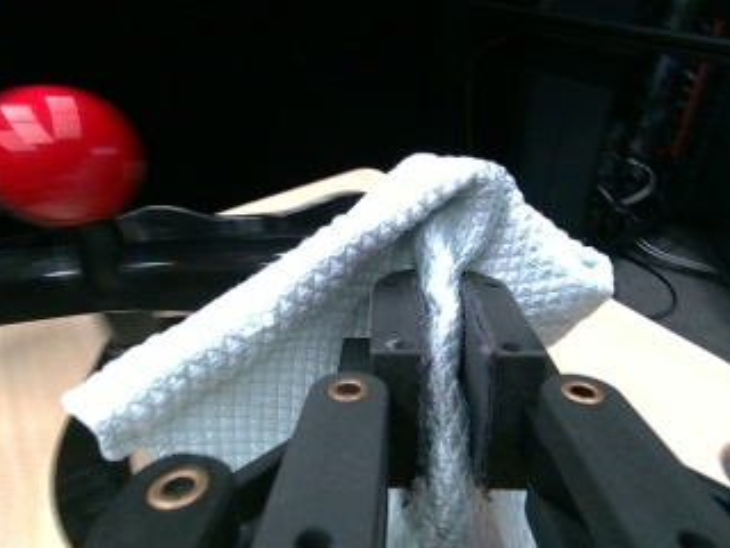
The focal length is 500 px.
closest to cam between point (491, 78) and point (598, 37)?
point (598, 37)
Does point (26, 428) appear deeper in the image than point (325, 35)? Answer yes or no.
no
how far past point (461, 421) is point (623, 252), depth-wise
In mm, please. A rough figure will do. Just the number.
1531
How far is point (42, 389) from me, looking through this camera? In mm, please. A rough figure will do. Just the number.
387
What's the straight distance from point (461, 421) over to point (598, 37)? In mm, please. A rough figure will do. Just the number.
1169
